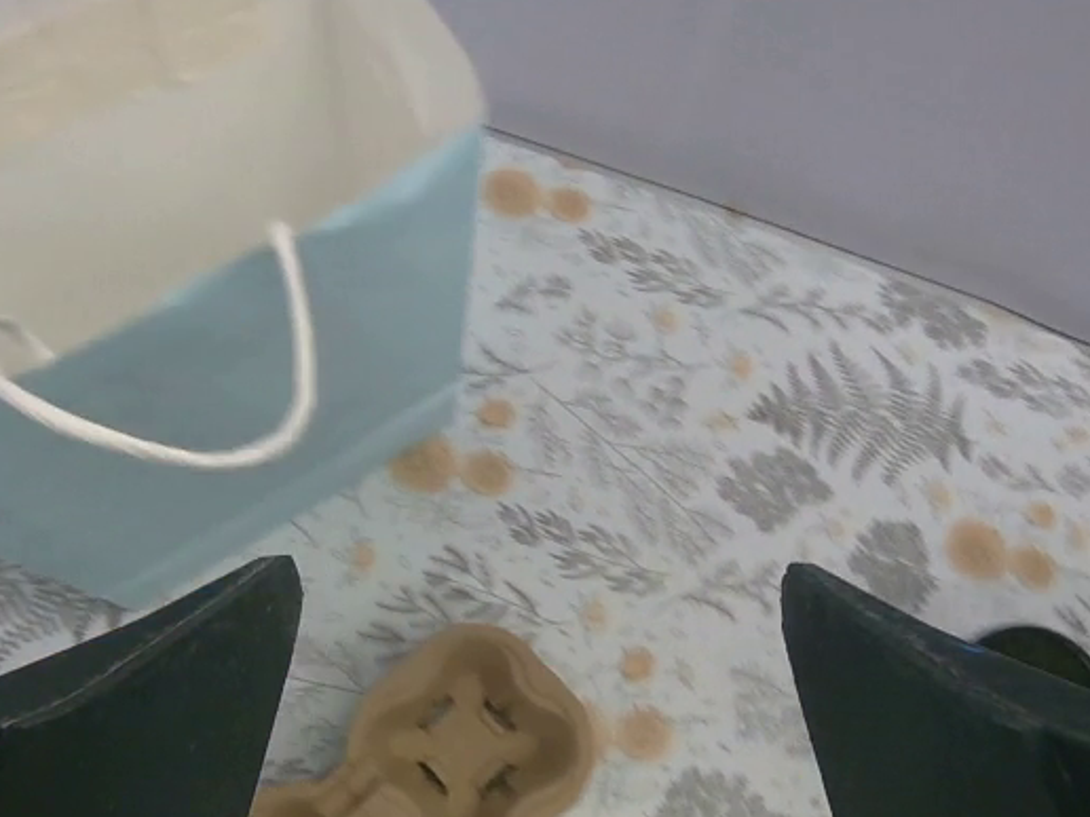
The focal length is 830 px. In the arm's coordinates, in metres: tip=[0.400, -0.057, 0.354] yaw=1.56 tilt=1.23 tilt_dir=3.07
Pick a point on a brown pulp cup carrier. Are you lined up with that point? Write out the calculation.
Brown pulp cup carrier: at (470, 750)
Spot straight below the gripper: (440, 713)
Offset right in the image ≈ 0.017 m
Offset up in the image ≈ -0.019 m
Image right, in the arm's axes = (cos(yaw), sin(yaw)) = (cos(1.56), sin(1.56)) = (0.011, 1.000)
Image up, in the arm's axes = (-sin(yaw), cos(yaw)) = (-1.000, 0.011)
Move = offset right * image right + offset up * image up = 0.017 * (0.011, 1.000) + (-0.019) * (-1.000, 0.011) = (0.019, 0.017) m
Target = tip + move = (0.400, -0.057) + (0.019, 0.017) = (0.419, -0.040) m
Distance to move = sqrt(0.019^2 + 0.017^2) = 0.025 m
Lined up (within 0.02 m)? 0.025 >= 0.02, so no
